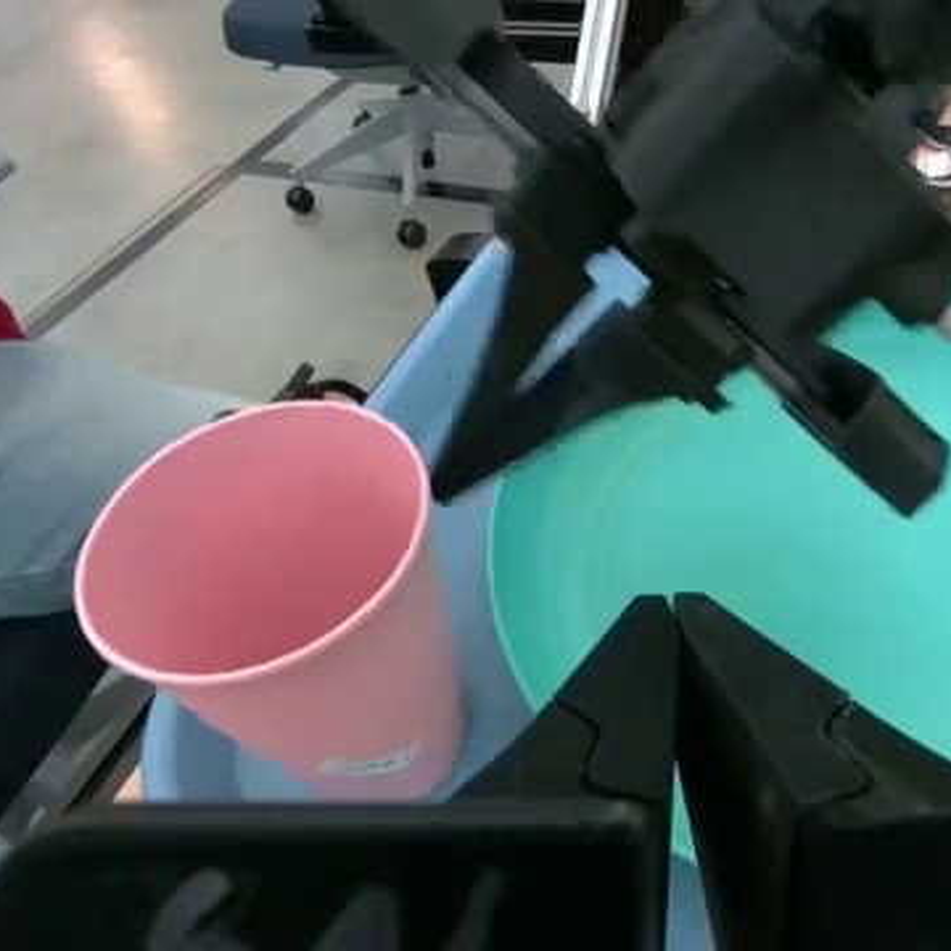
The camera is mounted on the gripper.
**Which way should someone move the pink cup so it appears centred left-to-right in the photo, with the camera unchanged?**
right

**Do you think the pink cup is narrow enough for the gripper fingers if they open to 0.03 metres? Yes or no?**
No.

